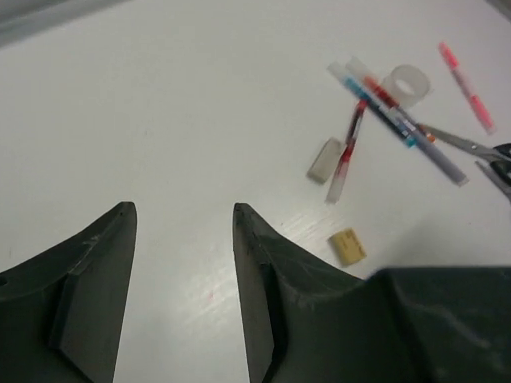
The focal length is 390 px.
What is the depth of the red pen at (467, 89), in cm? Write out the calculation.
True size ≈ 13.9 cm
Opposite edges: (440, 43), (492, 131)
Apparent size = √((492 − 440)² + (131 − 43)²) = 102 px
Depth = focal length × true size ÷ apparent size = 390 × 13.9 ÷ 102 = 53.1 cm
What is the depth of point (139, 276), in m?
0.367
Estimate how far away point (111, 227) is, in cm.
11.5
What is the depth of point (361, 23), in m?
0.538
